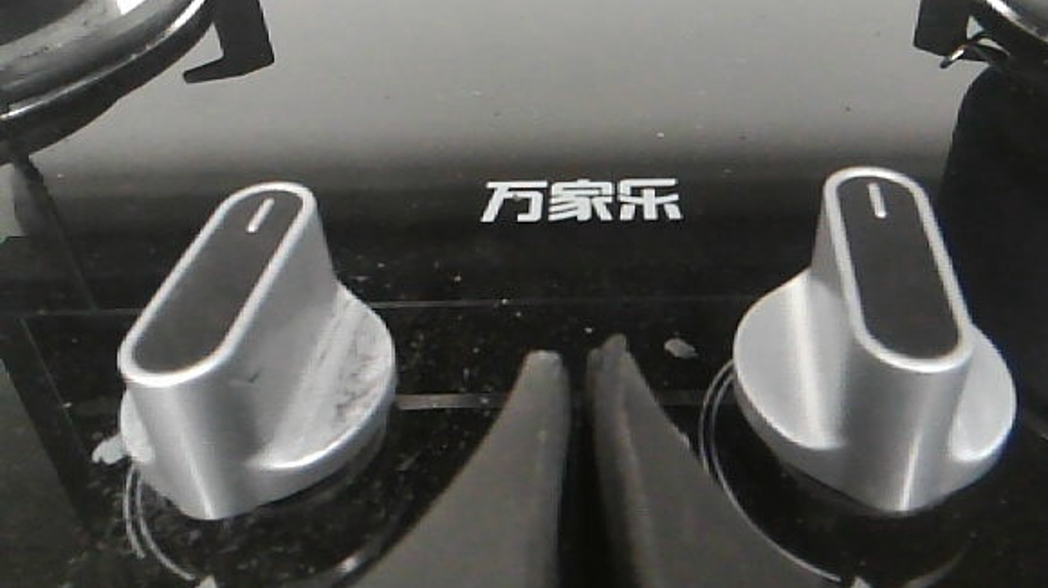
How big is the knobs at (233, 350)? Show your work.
Real size ≈ 4.3 cm
Edges: (181, 256), (310, 487)
Size in the image = √((310 - 181)² + (487 - 256)²) = 265 px
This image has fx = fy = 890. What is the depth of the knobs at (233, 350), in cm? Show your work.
Distance = focal length × real size / size in the image = 890 × 4.3 / 265 = 14.4 cm
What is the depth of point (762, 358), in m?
0.15
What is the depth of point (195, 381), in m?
0.13
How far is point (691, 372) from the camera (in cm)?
17.6
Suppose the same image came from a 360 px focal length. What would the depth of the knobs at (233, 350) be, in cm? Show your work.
Distance = focal length × real size / size in the image = 360 × 4.3 / 265 = 5.8 cm
